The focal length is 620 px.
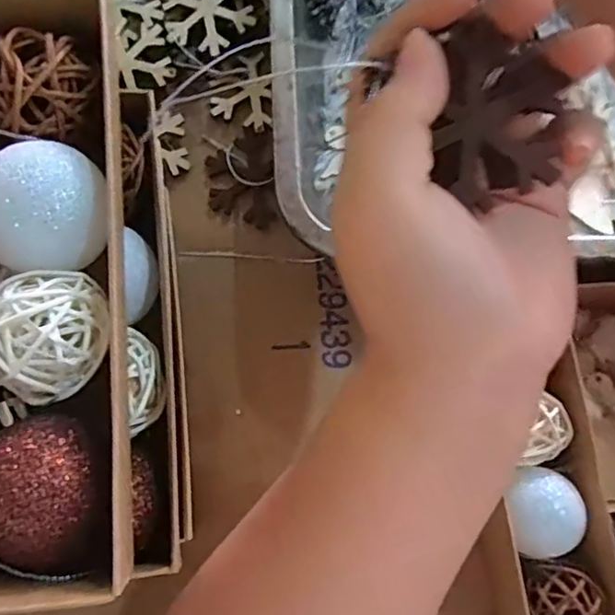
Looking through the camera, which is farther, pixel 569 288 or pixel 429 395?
pixel 569 288

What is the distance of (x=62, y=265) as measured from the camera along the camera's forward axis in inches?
6.57

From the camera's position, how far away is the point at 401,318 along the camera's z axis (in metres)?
0.177

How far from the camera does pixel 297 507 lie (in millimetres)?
214

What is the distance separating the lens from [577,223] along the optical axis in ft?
1.096

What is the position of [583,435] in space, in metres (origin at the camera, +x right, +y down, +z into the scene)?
(0.123, 0.058, 0.288)

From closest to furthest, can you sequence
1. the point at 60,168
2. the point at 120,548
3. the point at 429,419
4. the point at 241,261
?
the point at 120,548 → the point at 60,168 → the point at 429,419 → the point at 241,261

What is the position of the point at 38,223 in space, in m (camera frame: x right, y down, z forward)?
(-0.072, -0.023, 0.161)

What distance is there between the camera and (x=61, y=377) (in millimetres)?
160

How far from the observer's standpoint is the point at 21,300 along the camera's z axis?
0.501 ft

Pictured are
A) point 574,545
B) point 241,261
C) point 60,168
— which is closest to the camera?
point 60,168

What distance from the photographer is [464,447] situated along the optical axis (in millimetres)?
183

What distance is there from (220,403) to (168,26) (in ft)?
0.706

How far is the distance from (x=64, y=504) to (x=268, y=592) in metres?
0.105

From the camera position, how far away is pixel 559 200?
0.210 m

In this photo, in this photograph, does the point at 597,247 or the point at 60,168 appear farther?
the point at 597,247

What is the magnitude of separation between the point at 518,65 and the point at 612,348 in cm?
19.9

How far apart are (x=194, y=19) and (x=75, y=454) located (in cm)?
28.2

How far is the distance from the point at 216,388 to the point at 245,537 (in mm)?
95

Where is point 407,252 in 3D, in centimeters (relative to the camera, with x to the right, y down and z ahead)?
(2.7, -1.5, 16.9)

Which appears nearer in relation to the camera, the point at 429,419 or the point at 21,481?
the point at 21,481

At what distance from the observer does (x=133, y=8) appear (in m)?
0.352

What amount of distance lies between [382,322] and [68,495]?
9.6 cm
